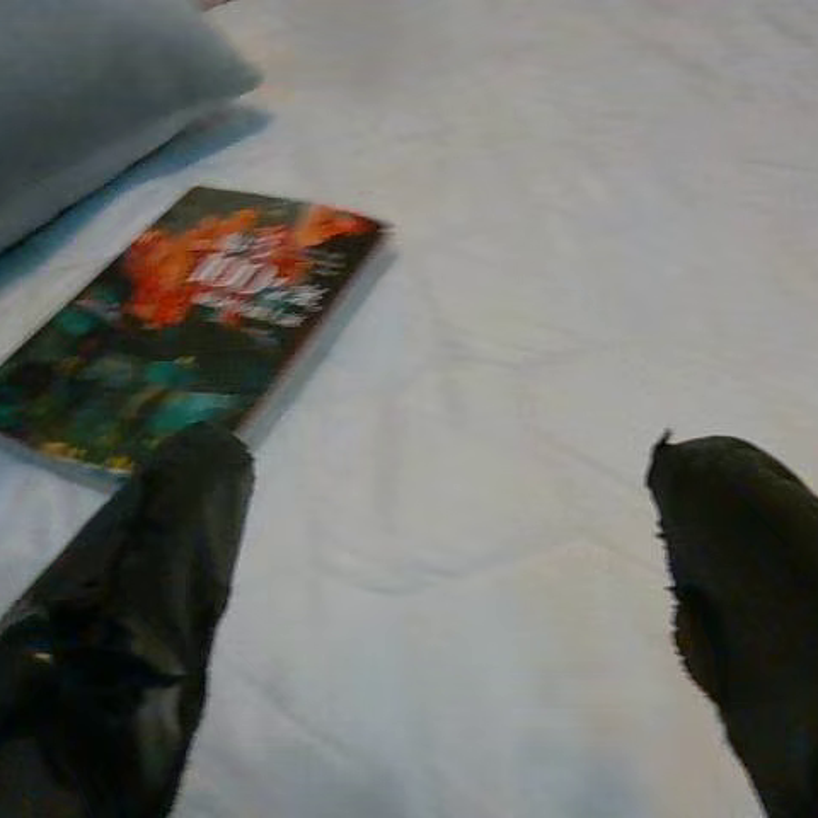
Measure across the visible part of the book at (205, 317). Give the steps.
Physical size ~ 20.7 cm
Opposite edges: (51, 460), (325, 207)
Size in pixels = sqrt((325 - 51)**2 + (460 - 207)**2) = 373 px
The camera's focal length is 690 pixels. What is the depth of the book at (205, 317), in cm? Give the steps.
Distance = focal length * physical size / size in pixels = 690 * 20.7 / 373 = 38.3 cm
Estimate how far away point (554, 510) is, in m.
0.298
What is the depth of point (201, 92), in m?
0.461
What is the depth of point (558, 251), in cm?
40.8
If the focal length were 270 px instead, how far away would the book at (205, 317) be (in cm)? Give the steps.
Distance = focal length * physical size / size in pixels = 270 * 20.7 / 373 = 15.0 cm
